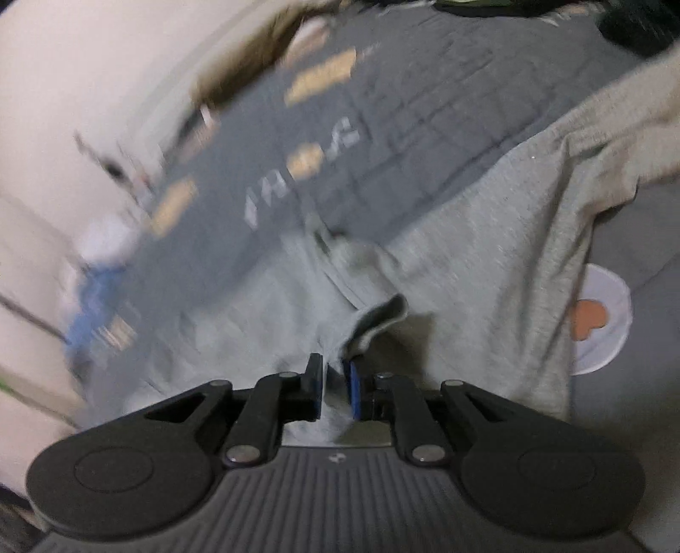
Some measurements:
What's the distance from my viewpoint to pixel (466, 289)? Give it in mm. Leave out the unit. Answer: 189
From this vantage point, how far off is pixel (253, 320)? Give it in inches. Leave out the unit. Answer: 12.4
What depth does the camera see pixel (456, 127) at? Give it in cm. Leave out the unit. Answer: 28.6
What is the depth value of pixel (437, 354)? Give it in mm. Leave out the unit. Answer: 178
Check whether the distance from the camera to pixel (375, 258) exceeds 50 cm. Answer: no
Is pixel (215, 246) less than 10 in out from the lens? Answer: no
